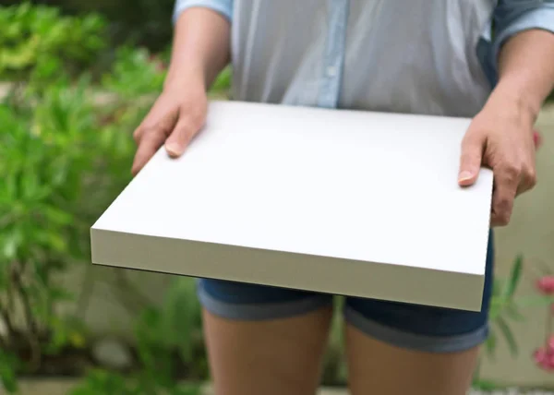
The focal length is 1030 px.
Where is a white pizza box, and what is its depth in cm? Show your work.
Pixel: (309, 207)
Edge pixels: (115, 201), (489, 209)
Span in the image = √((489 - 115)² + (209 - 201)²) = 374 px
Actual span ≈ 39.2 cm
Depth = focal length × actual span / span in the image = 1030 × 39.2 / 374 = 108.0 cm
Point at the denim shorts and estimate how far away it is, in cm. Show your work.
Pixel: (358, 312)
Edge pixels: (200, 298), (486, 326)
Span in the image = √((486 - 200)² + (326 - 298)²) = 287 px
Actual span ≈ 35.7 cm
Depth = focal length × actual span / span in the image = 1030 × 35.7 / 287 = 128.1 cm
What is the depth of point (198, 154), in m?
1.201
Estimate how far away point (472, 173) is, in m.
1.113
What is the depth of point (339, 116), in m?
1.305
